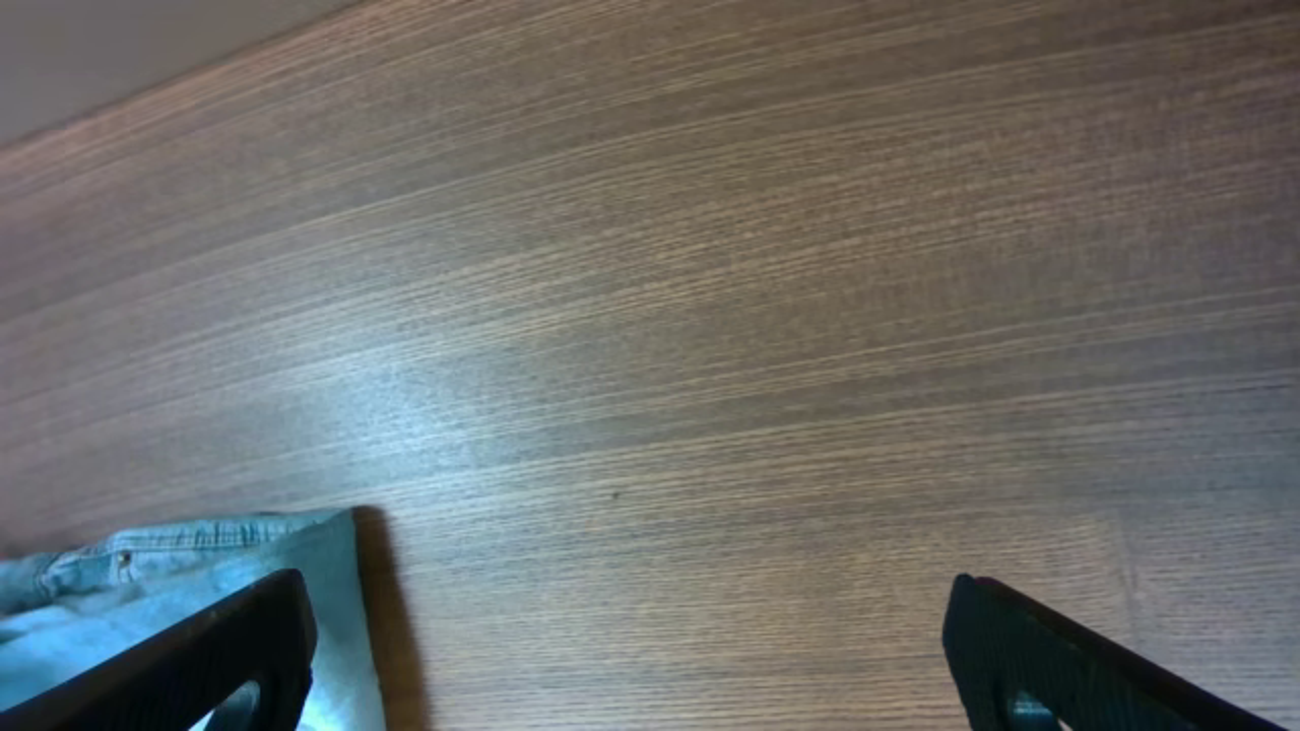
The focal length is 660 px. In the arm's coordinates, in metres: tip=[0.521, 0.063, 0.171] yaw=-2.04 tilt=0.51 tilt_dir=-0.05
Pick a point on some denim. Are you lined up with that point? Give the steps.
Denim: pixel (92, 597)
Going straight down, the gripper lands at: (744, 464)
Offset right in the image ≈ -0.333 m
Offset up in the image ≈ -0.080 m
Image right, in the arm's axes = (cos(yaw), sin(yaw)) = (cos(-2.04), sin(-2.04)) = (-0.452, -0.892)
Image up, in the arm's axes = (-sin(yaw), cos(yaw)) = (0.892, -0.452)
Move = offset right · image right + offset up · image up = -0.333 · (-0.452, -0.892) + (-0.080) · (0.892, -0.452) = (0.079, 0.333) m
Target = tip + move = (0.521, 0.063) + (0.079, 0.333) = (0.600, 0.396) m
Length of the move = √(0.079² + 0.333²) = 0.342 m
Lined up (within 0.02 m)? 0.342 ≥ 0.02, so no
